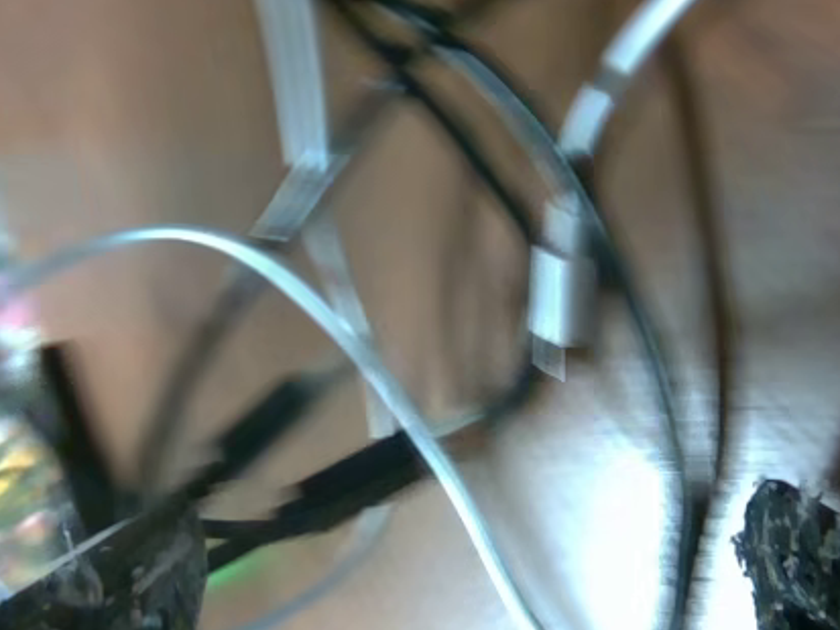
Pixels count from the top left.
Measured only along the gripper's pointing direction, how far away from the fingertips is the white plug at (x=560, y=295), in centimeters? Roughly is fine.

5 cm.

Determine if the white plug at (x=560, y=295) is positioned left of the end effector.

No.

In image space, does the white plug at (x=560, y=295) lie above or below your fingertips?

Above.

